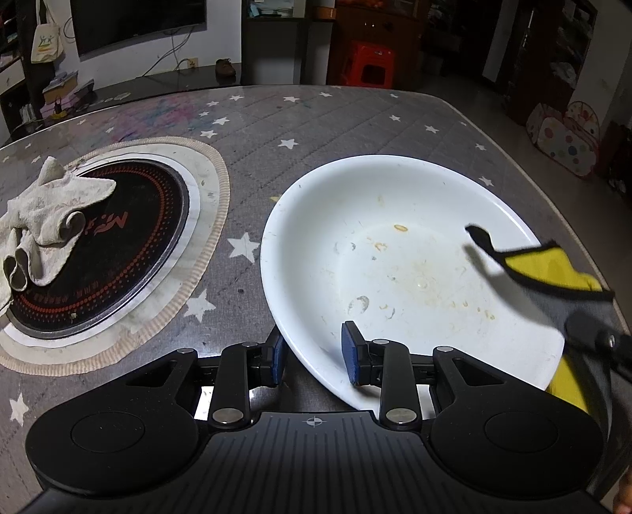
greater camera distance (point (471,119), point (486,179)): point (471,119)
range to point (457,104): 2.5 m
point (414,341)-point (515,85) closer to camera: point (414,341)
